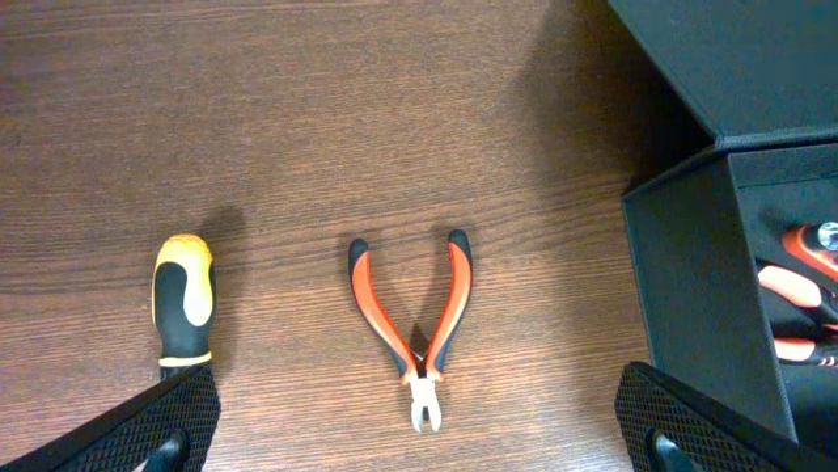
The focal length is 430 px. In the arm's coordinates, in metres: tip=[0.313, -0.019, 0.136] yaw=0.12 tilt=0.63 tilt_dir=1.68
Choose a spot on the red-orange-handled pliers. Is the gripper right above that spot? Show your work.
Red-orange-handled pliers: at (420, 371)
Going straight down, the gripper lands at: (415, 342)
Gap right in the picture ≈ 0.003 m
Gap up in the picture ≈ -0.014 m
Picture right, in the arm's axes = (cos(yaw), sin(yaw)) = (cos(0.12), sin(0.12)) = (0.993, 0.120)
Picture up, in the arm's axes = (-sin(yaw), cos(yaw)) = (-0.120, 0.993)
Move = gap right * picture right + gap up * picture up = 0.003 * (0.993, 0.120) + (-0.014) * (-0.120, 0.993) = (0.005, -0.014) m
Target = tip + move = (0.313, -0.019) + (0.005, -0.014) = (0.318, -0.033) m
Length of the move = sqrt(0.005^2 + (-0.014)^2) = 0.015 m
Lined up (within 0.02 m)? 0.015 < 0.02, so yes
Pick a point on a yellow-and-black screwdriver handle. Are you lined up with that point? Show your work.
Yellow-and-black screwdriver handle: at (185, 275)
Going straight down, the gripper lands at: (415, 342)
Gap right in the picture ≈ -0.115 m
Gap up in the picture ≈ 0.034 m
Picture right, in the arm's axes = (cos(yaw), sin(yaw)) = (cos(0.12), sin(0.12)) = (0.993, 0.120)
Picture up, in the arm's axes = (-sin(yaw), cos(yaw)) = (-0.120, 0.993)
Move = gap right * picture right + gap up * picture up = -0.115 * (0.993, 0.120) + 0.034 * (-0.120, 0.993) = (-0.118, 0.020) m
Target = tip + move = (0.313, -0.019) + (-0.118, 0.020) = (0.195, 0.001) m
Length of the move = sqrt((-0.118)^2 + 0.020^2) = 0.120 m
Lined up (within 0.02 m)? 0.120 >= 0.02, so no
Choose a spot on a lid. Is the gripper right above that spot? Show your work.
Lid: at (743, 53)
Going straight down, the gripper lands at: (415, 342)
Gap right in the picture ≈ 0.161 m
Gap up in the picture ≈ 0.145 m
Picture right, in the arm's axes = (cos(yaw), sin(yaw)) = (cos(0.12), sin(0.12)) = (0.993, 0.120)
Picture up, in the arm's axes = (-sin(yaw), cos(yaw)) = (-0.120, 0.993)
Move = gap right * picture right + gap up * picture up = 0.161 * (0.993, 0.120) + 0.145 * (-0.120, 0.993) = (0.142, 0.163) m
Target = tip + move = (0.313, -0.019) + (0.142, 0.163) = (0.455, 0.144) m
Length of the move = sqrt(0.142^2 + 0.163^2) = 0.216 m
Lined up (within 0.02 m)? 0.216 >= 0.02, so no
